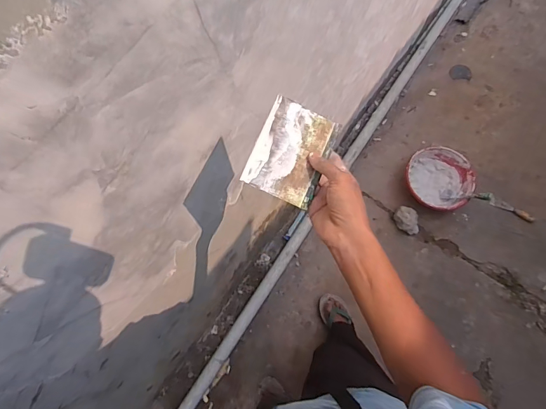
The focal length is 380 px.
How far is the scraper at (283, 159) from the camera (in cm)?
46.2
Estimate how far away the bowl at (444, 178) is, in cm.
147.3
